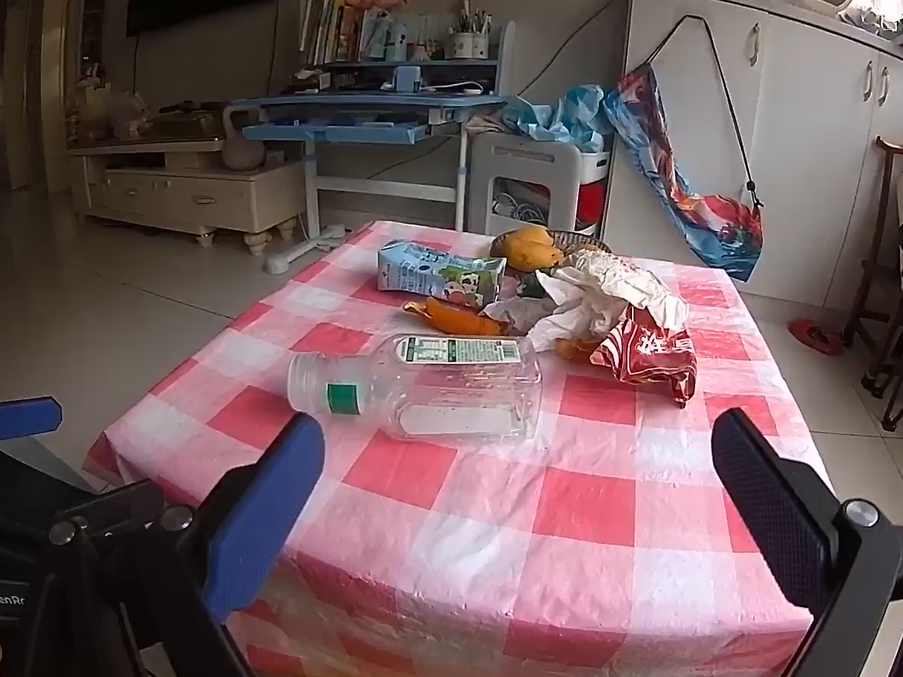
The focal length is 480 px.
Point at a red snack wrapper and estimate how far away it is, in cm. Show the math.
Pixel: (652, 358)
Edges: (608, 335), (697, 377)
Apparent size = sqrt((697 - 608)**2 + (377 - 335)**2) = 98 px
Physical size ~ 7.6 cm
Distance = focal length * physical size / apparent size = 480 * 7.6 / 98 = 37.2 cm
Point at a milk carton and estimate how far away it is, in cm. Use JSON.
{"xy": [436, 273], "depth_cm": 44.8}
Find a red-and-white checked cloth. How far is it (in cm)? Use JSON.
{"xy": [556, 500], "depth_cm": 25.4}
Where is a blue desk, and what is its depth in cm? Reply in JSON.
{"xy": [371, 115], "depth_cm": 115.3}
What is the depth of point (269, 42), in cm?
160.6
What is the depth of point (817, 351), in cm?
125.6
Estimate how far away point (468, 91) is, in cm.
135.6
